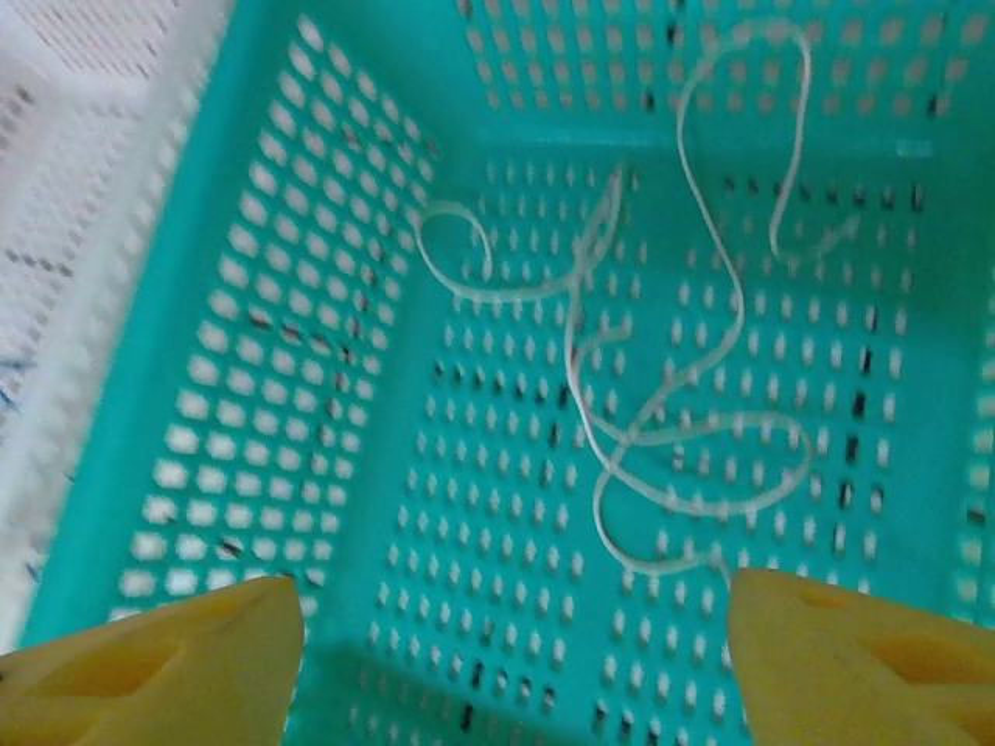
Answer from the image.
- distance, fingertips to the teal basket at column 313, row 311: 6in.
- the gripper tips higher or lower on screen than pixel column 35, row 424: Lower.
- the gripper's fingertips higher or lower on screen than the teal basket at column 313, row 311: Lower.
